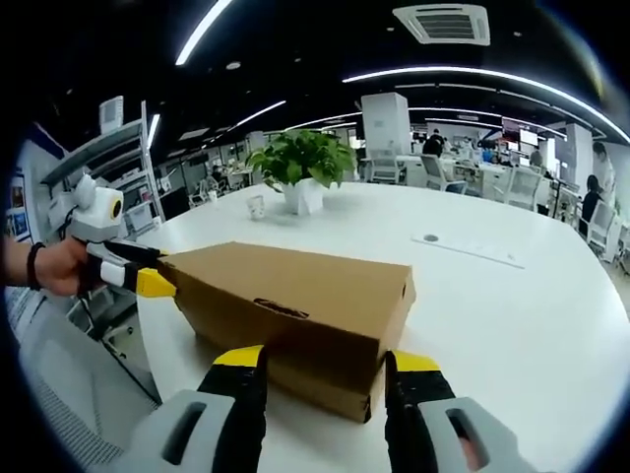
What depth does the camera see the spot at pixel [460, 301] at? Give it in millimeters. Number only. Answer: 273
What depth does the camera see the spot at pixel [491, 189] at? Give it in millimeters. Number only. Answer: 2032
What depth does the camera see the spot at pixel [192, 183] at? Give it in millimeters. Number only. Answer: 5092
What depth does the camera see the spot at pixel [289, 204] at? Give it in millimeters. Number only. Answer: 748
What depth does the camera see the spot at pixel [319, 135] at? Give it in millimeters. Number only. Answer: 618
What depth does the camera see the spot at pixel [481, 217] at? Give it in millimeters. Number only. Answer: 564
